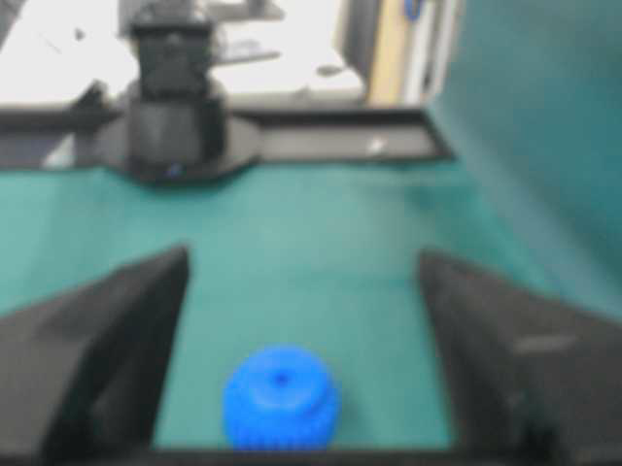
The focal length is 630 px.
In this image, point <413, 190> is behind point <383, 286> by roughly 17 cm.
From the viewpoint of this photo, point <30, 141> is 82 cm away.
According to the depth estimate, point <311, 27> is 138 cm from the camera.
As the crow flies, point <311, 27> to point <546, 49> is 83 cm.
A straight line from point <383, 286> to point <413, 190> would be 20 cm long.
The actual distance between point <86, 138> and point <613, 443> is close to 84 cm.
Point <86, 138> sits 83 cm from the camera.
